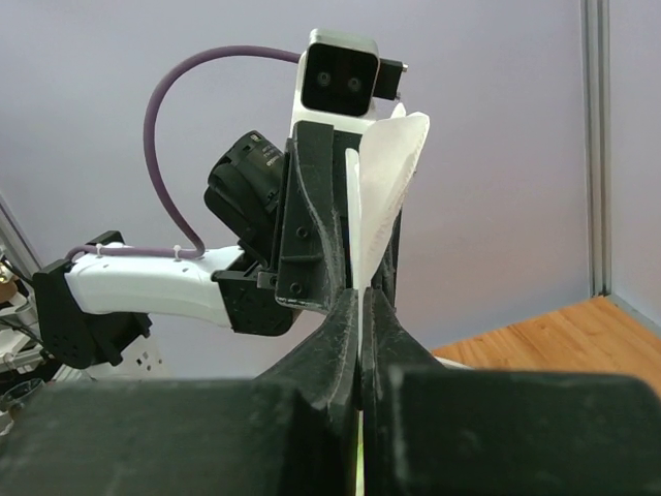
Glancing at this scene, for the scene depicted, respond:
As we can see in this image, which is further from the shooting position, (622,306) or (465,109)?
(622,306)

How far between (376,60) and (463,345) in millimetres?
723

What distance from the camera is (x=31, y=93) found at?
682mm

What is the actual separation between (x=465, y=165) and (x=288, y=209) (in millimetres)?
623

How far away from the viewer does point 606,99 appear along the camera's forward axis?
29.28 inches

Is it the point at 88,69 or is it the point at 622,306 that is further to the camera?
the point at 622,306

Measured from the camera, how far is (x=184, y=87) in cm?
69.7

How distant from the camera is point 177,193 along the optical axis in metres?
0.763

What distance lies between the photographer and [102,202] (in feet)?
2.479

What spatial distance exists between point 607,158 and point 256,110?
0.640 m

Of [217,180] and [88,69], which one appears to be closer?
[217,180]

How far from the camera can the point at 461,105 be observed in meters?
0.749

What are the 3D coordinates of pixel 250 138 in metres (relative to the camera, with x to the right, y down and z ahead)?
(-0.058, -0.080, 0.330)

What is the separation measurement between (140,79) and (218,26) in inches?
5.59

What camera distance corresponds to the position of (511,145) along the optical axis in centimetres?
78.4

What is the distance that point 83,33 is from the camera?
0.657 meters

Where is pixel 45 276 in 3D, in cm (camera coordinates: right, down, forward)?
(-27.0, 2.7, 44.0)

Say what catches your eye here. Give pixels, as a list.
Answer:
- paper [384,197]
